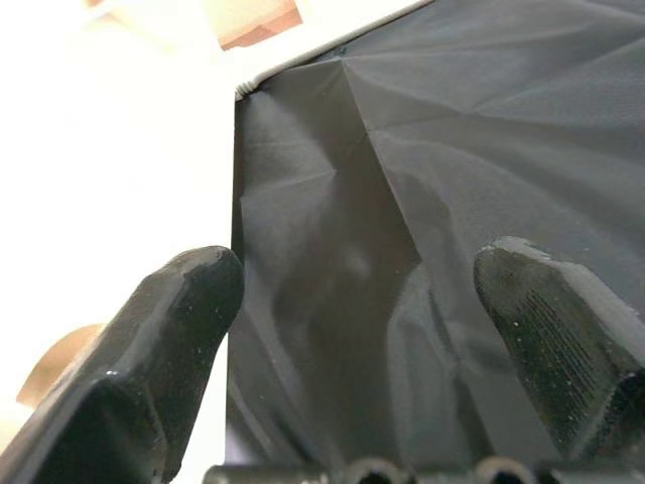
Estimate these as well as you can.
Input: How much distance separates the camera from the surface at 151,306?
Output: Around 2.7 inches.
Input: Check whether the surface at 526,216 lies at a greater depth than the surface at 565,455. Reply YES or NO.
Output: YES
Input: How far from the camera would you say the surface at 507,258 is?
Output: 3.5 inches.
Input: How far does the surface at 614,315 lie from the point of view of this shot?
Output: About 2.5 inches from the camera.
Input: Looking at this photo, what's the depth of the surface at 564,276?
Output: Roughly 2.8 inches from the viewpoint.
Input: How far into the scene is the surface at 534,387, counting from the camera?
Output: Roughly 3.0 inches from the viewpoint.
